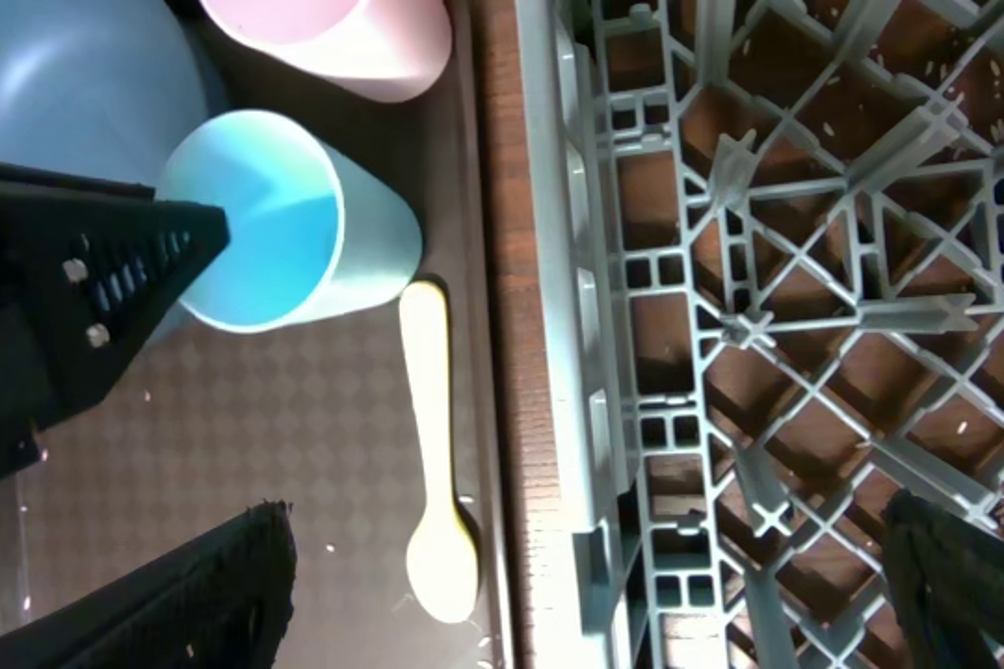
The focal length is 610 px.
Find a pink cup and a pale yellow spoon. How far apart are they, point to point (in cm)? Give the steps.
Pink cup: pixel (372, 45), depth: about 22.0 cm
Pale yellow spoon: pixel (443, 558), depth: about 27.7 cm
Difference in the image plane: about 21.0 cm
Depth difference = 27.7 - 22.0 = 5.7 cm
Distance = sqrt(difference in the image plane^2 + depth difference^2) = sqrt(21.0^2 + 5.7^2) = 21.8 cm
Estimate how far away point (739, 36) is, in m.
0.25
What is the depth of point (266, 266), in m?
0.24
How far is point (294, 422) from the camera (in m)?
0.30
